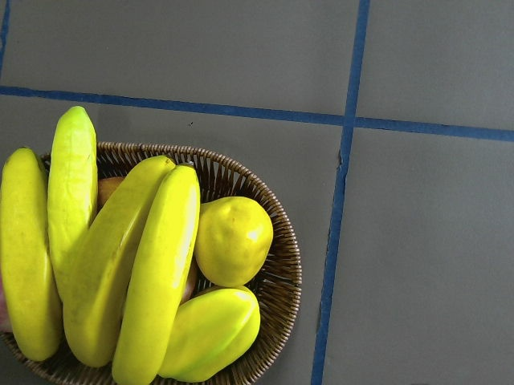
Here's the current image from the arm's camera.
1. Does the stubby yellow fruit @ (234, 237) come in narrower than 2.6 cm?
no
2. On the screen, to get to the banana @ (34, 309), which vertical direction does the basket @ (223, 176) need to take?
down
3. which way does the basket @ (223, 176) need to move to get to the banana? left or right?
left
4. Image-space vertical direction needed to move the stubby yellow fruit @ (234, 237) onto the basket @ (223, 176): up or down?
up
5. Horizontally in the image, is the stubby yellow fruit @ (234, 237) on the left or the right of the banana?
right
